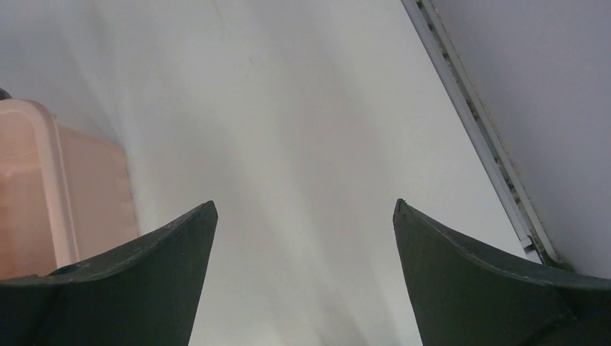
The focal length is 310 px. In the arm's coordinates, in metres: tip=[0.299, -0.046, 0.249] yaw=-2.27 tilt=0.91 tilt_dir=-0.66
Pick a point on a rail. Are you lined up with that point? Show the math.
Rail: at (479, 137)
Going straight down, the gripper lands at: (315, 189)
Offset right in the image ≈ 0.217 m
Offset up in the image ≈ 0.069 m
Image right, in the arm's axes = (cos(yaw), sin(yaw)) = (cos(-2.27), sin(-2.27)) = (-0.644, -0.765)
Image up, in the arm's axes = (-sin(yaw), cos(yaw)) = (0.765, -0.644)
Move = offset right × image right + offset up × image up = 0.217 × (-0.644, -0.765) + 0.069 × (0.765, -0.644) = (-0.087, -0.210) m
Goal = tip + move = (0.299, -0.046) + (-0.087, -0.210) = (0.212, -0.256) m
Distance to move = √((-0.087)² + (-0.210)²) = 0.227 m
Lined up (within 0.02 m)? 0.227 ≥ 0.02, so no
